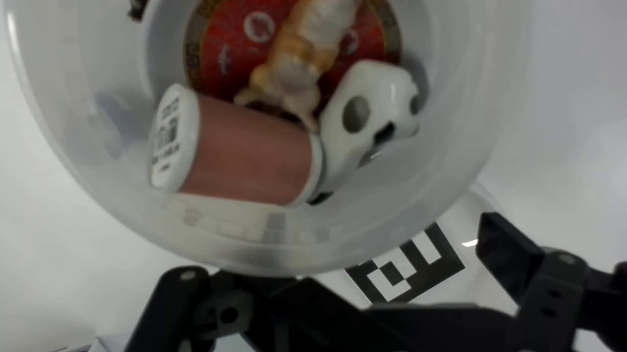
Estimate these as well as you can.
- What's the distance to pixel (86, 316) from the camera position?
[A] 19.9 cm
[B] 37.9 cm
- A
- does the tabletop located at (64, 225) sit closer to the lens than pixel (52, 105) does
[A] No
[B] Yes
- A
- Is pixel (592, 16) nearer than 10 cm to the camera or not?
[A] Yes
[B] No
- B
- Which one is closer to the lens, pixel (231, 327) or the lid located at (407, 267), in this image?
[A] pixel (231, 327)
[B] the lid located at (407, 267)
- A
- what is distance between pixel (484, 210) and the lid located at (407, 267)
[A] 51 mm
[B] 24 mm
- A
